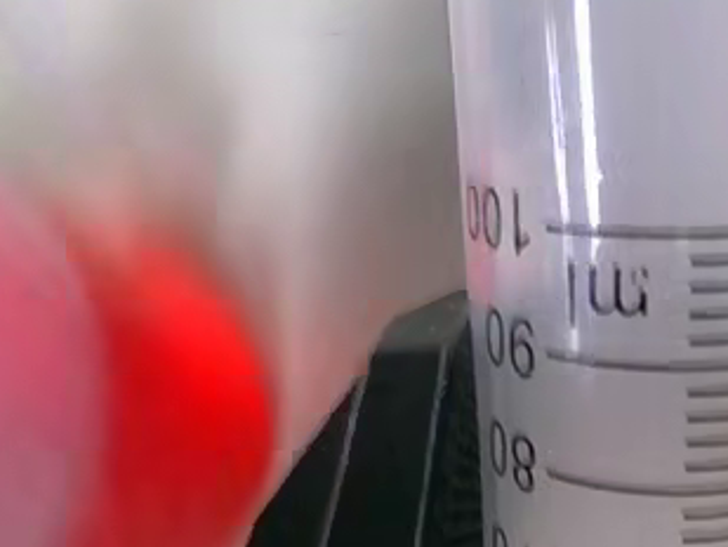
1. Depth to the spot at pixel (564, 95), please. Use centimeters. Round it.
7 cm.
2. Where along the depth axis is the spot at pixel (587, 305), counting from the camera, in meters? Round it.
0.07 m.
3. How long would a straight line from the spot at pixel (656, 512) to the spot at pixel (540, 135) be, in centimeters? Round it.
3 cm.
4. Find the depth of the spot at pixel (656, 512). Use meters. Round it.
0.07 m.
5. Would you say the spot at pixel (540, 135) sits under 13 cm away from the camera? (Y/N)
Y.
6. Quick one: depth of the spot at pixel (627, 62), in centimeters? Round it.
7 cm.
